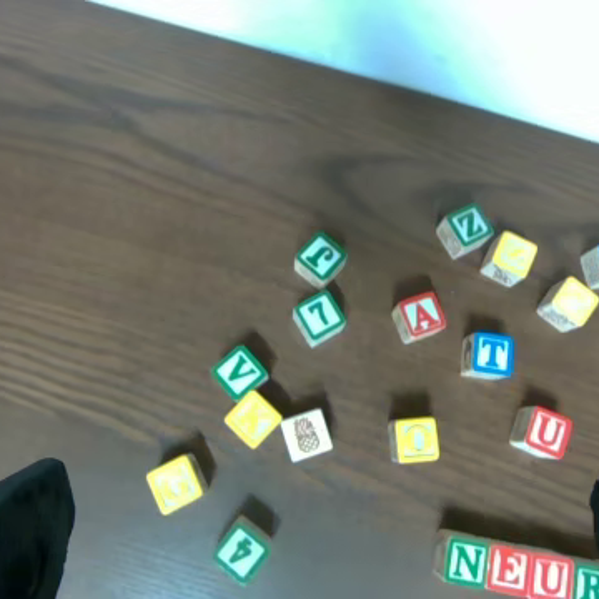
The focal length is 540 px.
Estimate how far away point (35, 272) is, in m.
0.425
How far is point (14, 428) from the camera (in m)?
0.396
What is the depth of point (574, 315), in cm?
41.9
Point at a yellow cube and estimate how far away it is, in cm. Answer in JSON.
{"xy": [252, 418], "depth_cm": 38.2}
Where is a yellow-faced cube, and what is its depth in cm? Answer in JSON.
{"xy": [175, 480], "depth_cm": 36.8}
